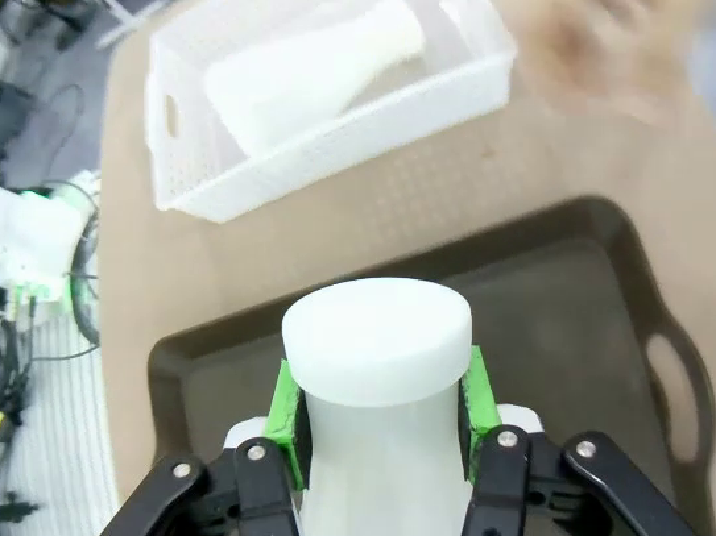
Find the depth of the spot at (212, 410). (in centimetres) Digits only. 37.2
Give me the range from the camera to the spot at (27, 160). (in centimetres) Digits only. 211.0
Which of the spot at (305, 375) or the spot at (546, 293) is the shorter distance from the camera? spot at (305, 375)
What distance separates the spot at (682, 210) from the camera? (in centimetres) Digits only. 28.6
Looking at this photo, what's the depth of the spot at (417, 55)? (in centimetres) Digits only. 38.5
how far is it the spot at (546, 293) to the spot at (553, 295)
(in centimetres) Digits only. 0.5
